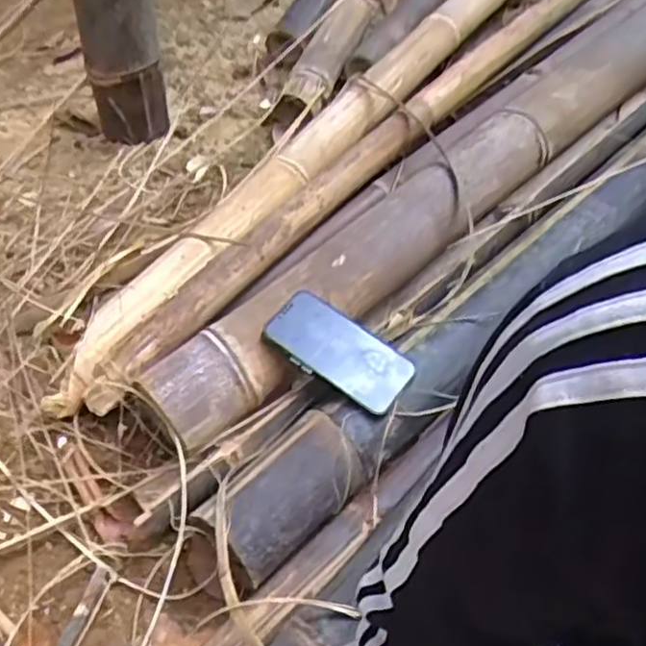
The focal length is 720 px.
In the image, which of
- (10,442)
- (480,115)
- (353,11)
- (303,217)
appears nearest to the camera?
(10,442)

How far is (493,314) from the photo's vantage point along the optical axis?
29.16 inches

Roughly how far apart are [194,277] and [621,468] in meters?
0.631

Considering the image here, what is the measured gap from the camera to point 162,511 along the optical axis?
25.29 inches

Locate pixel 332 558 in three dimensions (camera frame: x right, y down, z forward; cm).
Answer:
(0.8, 21.5, 65.3)

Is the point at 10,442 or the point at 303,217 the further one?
the point at 303,217

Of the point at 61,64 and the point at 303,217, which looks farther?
the point at 61,64

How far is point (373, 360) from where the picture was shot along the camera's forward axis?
709 mm

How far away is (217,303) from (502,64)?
1.845 feet

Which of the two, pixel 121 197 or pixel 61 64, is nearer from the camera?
pixel 121 197

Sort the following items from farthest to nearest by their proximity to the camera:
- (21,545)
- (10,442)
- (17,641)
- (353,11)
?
1. (353,11)
2. (10,442)
3. (21,545)
4. (17,641)

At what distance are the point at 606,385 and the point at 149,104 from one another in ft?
3.005

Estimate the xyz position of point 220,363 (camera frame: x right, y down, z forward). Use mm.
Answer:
(-99, 40, 697)

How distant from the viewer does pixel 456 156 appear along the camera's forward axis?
89.1 centimetres

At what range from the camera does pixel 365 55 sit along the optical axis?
107.7cm

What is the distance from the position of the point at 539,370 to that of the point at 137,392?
53.8cm

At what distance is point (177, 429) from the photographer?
2.218 ft

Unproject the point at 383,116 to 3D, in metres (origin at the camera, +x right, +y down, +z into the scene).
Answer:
(0.079, -0.270, 0.964)

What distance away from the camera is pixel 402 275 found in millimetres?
811

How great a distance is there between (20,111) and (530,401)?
3.542ft

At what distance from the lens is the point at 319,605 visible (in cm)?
56.6

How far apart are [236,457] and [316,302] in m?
0.173

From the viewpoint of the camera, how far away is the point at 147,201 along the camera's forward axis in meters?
0.955
